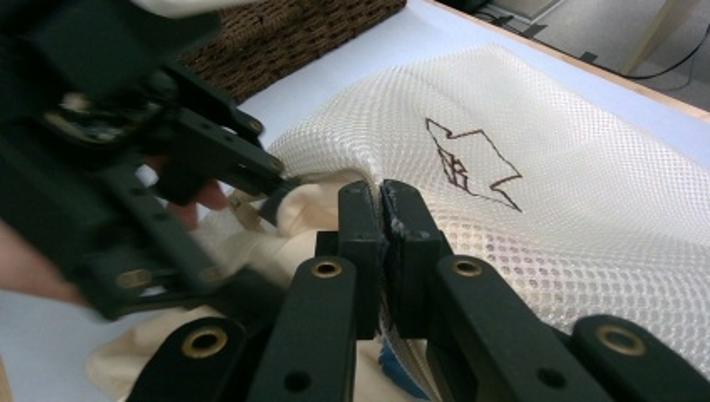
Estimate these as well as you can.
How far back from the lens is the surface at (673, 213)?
Maybe 24.3 centimeters.
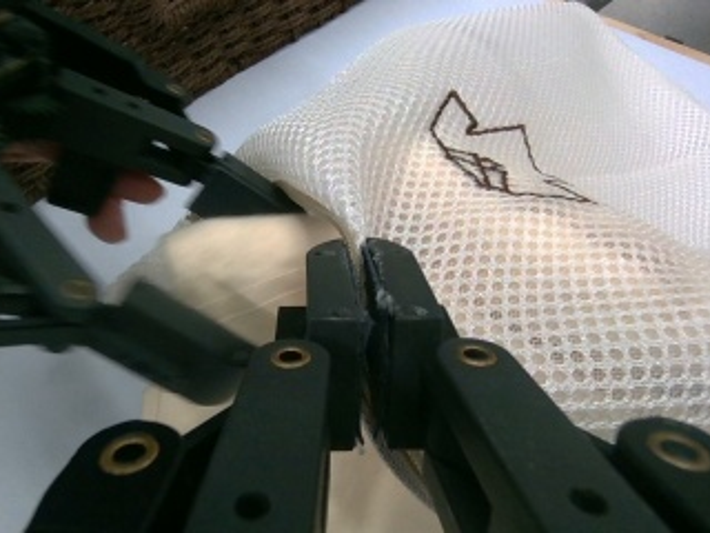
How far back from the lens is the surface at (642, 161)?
Maybe 25.6 centimeters.
